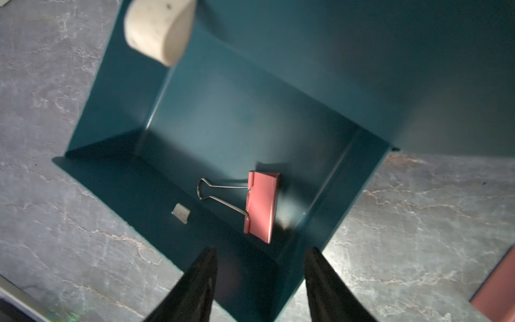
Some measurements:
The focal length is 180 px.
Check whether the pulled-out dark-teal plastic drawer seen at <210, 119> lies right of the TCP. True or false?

false

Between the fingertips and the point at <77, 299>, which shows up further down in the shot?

the point at <77, 299>

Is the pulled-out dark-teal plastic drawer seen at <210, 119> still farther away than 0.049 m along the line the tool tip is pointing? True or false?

true

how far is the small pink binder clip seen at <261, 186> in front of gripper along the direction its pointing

approx. 5.9 cm

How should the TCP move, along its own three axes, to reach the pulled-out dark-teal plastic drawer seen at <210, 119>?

4.8 cm left, 4.1 cm up, 10.7 cm forward

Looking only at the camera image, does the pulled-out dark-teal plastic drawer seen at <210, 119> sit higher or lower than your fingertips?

higher

